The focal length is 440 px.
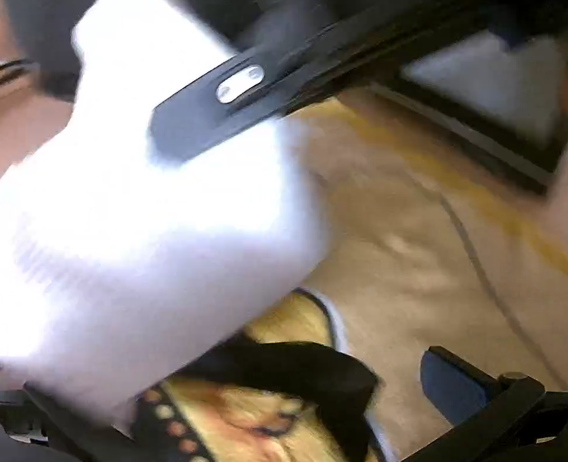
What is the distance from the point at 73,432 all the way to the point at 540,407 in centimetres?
9.3

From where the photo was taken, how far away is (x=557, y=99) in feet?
0.772

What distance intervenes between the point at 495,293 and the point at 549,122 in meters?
0.128

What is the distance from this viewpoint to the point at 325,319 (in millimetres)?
196

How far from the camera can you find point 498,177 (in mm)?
289

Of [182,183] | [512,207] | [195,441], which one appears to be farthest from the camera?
[512,207]

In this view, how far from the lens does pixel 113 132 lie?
0.110m

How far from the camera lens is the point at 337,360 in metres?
0.179

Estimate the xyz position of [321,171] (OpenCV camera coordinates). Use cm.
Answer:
(2.3, -3.7, 27.5)

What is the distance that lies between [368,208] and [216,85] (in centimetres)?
17.3

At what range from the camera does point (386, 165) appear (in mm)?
286

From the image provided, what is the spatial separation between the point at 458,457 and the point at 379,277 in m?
0.154

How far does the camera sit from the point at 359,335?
19.1 cm

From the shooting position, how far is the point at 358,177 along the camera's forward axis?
0.898 ft

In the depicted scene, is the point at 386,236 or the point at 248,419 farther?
the point at 386,236

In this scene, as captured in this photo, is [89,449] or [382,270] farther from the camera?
[382,270]

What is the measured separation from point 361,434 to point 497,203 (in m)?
0.184

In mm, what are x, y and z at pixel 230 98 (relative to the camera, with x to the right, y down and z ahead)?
(-11, -28, 91)

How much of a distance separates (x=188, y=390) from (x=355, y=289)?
3.62 inches

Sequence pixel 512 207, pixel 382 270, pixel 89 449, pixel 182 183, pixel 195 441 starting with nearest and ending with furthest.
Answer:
pixel 89 449, pixel 182 183, pixel 195 441, pixel 382 270, pixel 512 207

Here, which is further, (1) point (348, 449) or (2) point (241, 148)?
(1) point (348, 449)

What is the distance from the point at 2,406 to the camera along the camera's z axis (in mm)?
73

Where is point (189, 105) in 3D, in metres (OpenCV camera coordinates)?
(-0.022, -0.029, 0.099)
